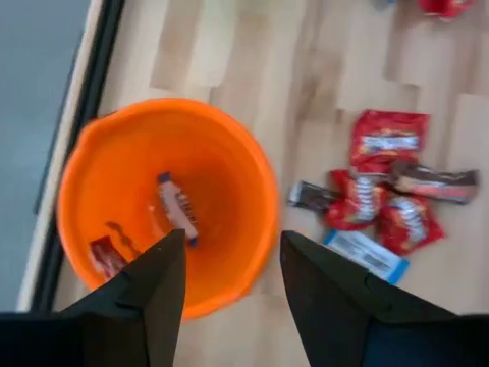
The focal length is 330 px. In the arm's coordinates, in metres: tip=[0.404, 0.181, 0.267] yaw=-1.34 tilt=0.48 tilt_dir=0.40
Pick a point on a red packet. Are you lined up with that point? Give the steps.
Red packet: at (388, 132)
Where the gripper would land: (235, 234)
Gap right in the picture ≈ 0.171 m
Gap up in the picture ≈ 0.110 m
Picture right, in the arm's axes = (cos(yaw), sin(yaw)) = (cos(-1.34), sin(-1.34)) = (0.229, -0.973)
Picture up, in the arm's axes = (-sin(yaw), cos(yaw)) = (0.973, 0.229)
Move = gap right × picture right + gap up × picture up = 0.171 × (0.229, -0.973) + 0.110 × (0.973, 0.229) = (0.146, -0.141) m
Target = tip + move = (0.404, 0.181) + (0.146, -0.141) = (0.550, 0.040) m
Length of the move = √(0.146² + (-0.141)²) = 0.203 m
Lined up (within 0.02 m)? 0.203 ≥ 0.02, so no
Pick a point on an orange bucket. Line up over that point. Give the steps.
Orange bucket: at (175, 137)
Where the gripper would land: (235, 234)
Gap right in the picture ≈ -0.052 m
Gap up in the picture ≈ 0.087 m
Picture right, in the arm's axes = (cos(yaw), sin(yaw)) = (cos(-1.34), sin(-1.34)) = (0.229, -0.973)
Picture up, in the arm's axes = (-sin(yaw), cos(yaw)) = (0.973, 0.229)
Move = gap right × picture right + gap up × picture up = -0.052 × (0.229, -0.973) + 0.087 × (0.973, 0.229) = (0.073, 0.071) m
Target = tip + move = (0.404, 0.181) + (0.073, 0.071) = (0.477, 0.252) m
Length of the move = √(0.073² + 0.071²) = 0.102 m
Lined up before the move (within 0.02 m)? 0.102 ≥ 0.02, so no
